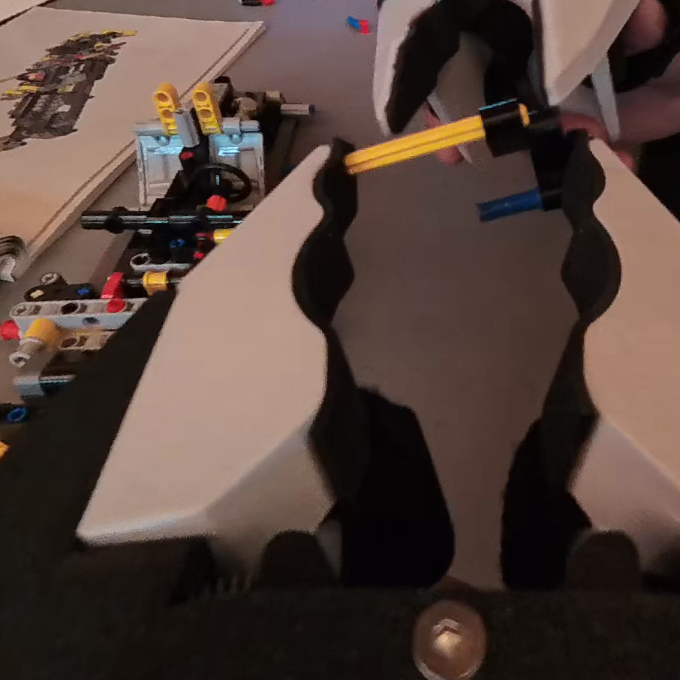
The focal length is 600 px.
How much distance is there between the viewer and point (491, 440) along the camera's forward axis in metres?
0.210

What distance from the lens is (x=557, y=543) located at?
18.6cm

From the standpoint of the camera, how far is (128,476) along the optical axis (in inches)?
3.01

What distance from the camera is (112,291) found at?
0.243 m

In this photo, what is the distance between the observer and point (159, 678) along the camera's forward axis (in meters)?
0.057

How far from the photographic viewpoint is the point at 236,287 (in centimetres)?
9.8

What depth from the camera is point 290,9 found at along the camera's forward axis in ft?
1.539

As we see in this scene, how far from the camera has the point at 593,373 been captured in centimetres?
7.6
